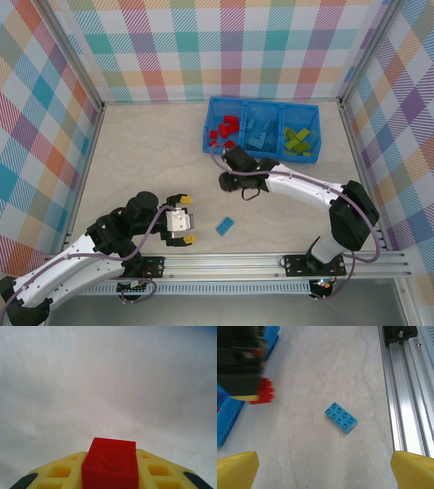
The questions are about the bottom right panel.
Is the blue brick located at <340, 417> leftward or rightward of the gripper?
1: right
2: left

1

What's the z-distance of the blue brick located at <340, 417> from the camera?
1: 0.177 meters
2: 0.262 meters

2

